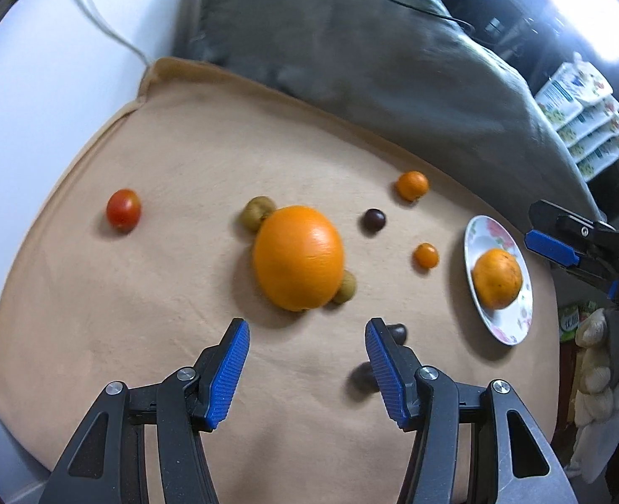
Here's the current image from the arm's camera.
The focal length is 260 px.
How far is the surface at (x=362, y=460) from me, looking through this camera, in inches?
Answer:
5.9 in.
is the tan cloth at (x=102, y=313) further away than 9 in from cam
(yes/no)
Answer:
No.
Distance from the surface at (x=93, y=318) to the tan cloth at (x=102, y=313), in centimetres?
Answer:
0.9 cm.
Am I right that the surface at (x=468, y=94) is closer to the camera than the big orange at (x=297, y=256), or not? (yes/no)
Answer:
No.
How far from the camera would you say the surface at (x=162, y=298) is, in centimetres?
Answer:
15.8 cm.
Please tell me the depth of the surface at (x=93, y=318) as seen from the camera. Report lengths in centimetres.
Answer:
13.0 cm.
